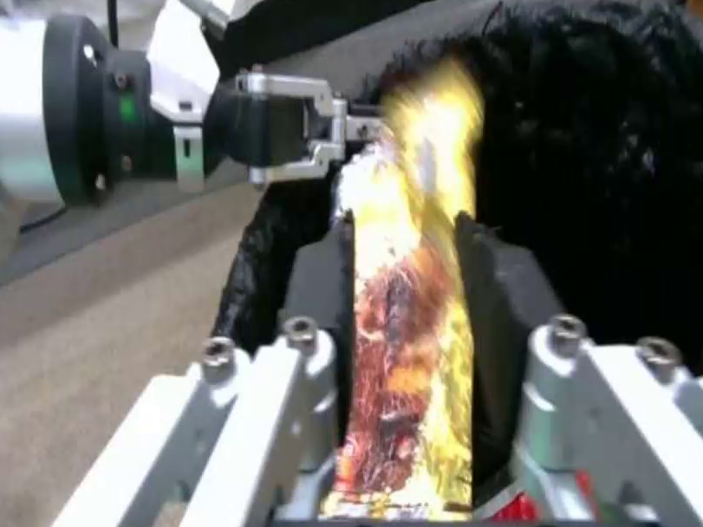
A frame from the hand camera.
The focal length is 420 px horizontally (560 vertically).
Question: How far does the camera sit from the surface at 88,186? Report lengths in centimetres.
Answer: It's roughly 20.0 cm from the lens.

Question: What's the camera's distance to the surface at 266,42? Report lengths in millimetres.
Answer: It's roughly 702 mm from the lens.

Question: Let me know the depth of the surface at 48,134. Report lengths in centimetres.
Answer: 18.6 cm from the camera.

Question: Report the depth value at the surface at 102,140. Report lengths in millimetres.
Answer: 199 mm from the camera.

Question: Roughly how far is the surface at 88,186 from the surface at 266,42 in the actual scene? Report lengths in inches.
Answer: Looks like 22.1 in.

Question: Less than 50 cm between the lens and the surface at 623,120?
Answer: Yes

